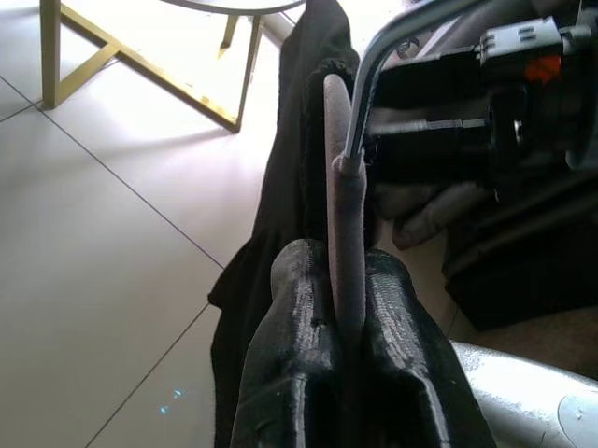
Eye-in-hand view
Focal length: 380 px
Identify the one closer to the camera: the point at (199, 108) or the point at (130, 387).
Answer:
the point at (130, 387)
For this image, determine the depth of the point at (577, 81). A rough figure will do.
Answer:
15 centimetres
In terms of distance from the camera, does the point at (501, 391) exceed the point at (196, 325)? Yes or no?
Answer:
no
